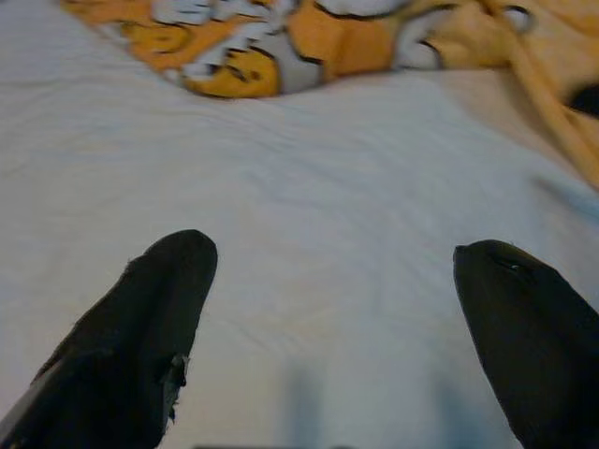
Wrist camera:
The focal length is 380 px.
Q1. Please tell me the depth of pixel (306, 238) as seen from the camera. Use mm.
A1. 293 mm

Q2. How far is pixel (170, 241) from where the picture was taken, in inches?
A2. 3.6 in

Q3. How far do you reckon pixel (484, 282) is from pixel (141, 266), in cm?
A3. 7.5 cm

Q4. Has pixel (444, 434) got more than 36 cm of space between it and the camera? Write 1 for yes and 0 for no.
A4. 0

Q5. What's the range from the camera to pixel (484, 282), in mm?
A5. 86 mm

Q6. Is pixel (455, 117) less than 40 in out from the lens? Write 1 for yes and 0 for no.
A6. 1

